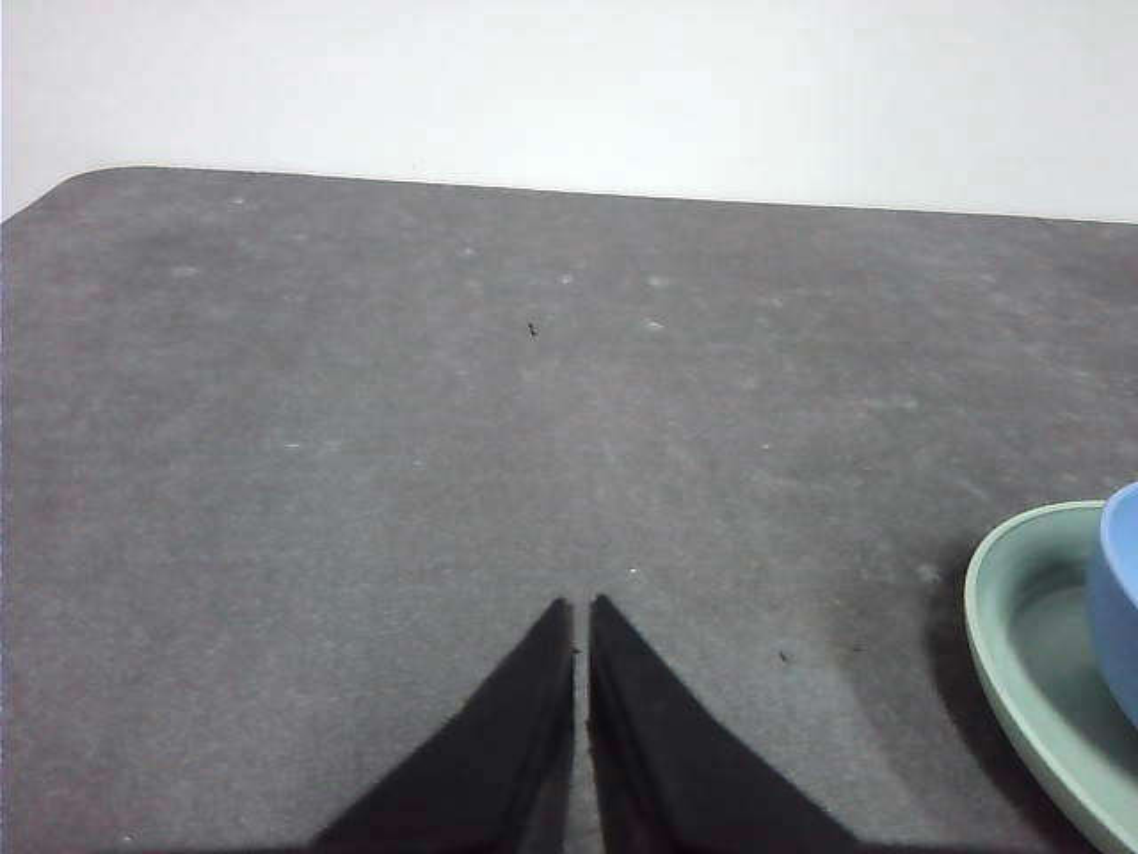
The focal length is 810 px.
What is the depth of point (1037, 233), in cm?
75.1
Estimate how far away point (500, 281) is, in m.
0.539
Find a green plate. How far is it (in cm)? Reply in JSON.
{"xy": [1049, 694], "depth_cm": 27.4}
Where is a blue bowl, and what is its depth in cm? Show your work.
Pixel: (1112, 577)
Edge pixels: (1112, 497), (1112, 692)
Span in pixels = 692 - 497 = 195 px
True span: about 6.3 cm
Depth = focal length * true span / span in pixels = 810 * 6.3 / 195 = 26.2 cm
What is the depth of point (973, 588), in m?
0.277
